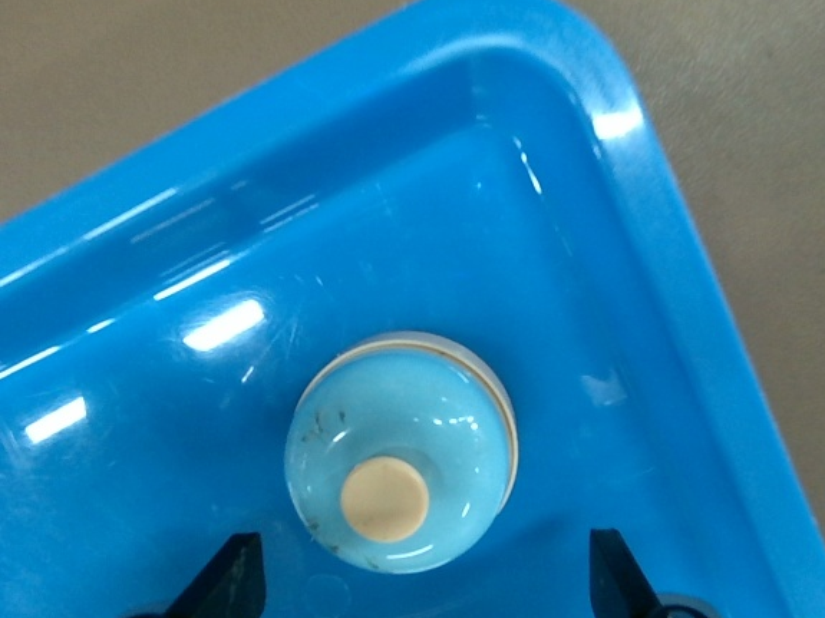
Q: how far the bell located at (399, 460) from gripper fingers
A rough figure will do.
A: Around 2 in, I'd say.
